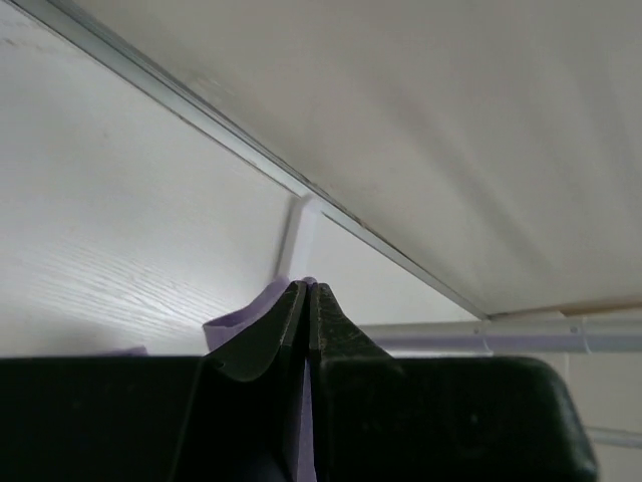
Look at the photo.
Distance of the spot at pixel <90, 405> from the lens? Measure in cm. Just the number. 3.1
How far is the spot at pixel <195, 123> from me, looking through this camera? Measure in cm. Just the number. 43.9
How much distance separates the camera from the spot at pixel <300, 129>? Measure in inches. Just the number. 18.5
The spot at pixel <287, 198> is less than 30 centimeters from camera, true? no
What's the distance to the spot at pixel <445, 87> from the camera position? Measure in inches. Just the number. 15.2
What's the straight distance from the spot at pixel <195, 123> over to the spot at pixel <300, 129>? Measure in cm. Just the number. 12.1
